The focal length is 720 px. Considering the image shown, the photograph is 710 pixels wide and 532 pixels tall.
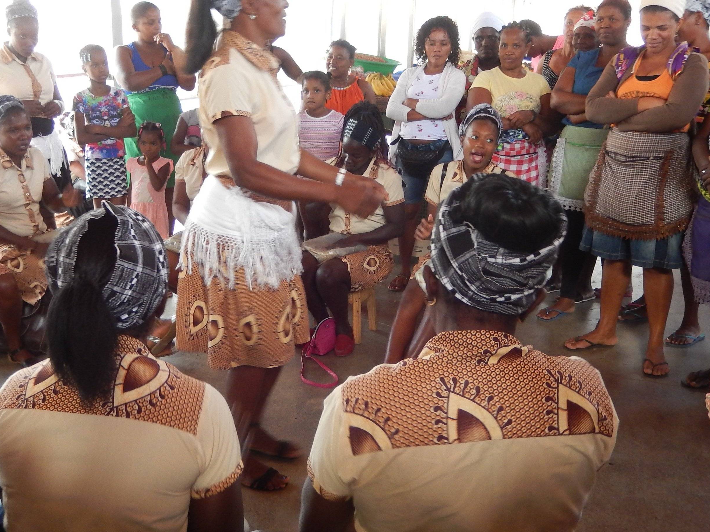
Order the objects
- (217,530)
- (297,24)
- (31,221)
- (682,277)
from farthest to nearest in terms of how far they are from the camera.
(297,24), (682,277), (31,221), (217,530)

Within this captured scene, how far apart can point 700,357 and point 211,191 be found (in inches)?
109

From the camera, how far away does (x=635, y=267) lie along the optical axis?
18.6 feet

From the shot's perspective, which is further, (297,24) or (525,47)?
(297,24)

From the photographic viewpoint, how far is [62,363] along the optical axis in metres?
1.16

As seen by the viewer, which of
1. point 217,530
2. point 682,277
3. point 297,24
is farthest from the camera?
point 297,24

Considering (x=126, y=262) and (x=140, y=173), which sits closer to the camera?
(x=126, y=262)

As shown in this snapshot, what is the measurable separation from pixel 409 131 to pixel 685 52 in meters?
1.67

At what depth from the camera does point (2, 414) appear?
1204 mm

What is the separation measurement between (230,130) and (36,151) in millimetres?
1925

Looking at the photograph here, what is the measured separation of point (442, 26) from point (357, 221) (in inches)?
61.4

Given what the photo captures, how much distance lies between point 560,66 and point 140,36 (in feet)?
9.01

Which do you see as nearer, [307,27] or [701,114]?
[701,114]

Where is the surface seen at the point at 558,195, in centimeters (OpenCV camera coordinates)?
(110, -39, 402)

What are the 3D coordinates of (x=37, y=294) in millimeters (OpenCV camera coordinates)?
(-1531, 137, 3378)

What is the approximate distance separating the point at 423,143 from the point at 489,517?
3541 mm

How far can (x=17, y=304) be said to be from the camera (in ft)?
10.8

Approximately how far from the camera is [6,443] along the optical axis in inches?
46.9

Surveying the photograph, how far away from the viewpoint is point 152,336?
1.42 metres

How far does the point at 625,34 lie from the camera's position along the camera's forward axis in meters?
4.02

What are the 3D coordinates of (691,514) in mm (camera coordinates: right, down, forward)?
(1133, 840, 2542)

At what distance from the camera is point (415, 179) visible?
4.59 m

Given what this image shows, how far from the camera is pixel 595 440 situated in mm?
1218
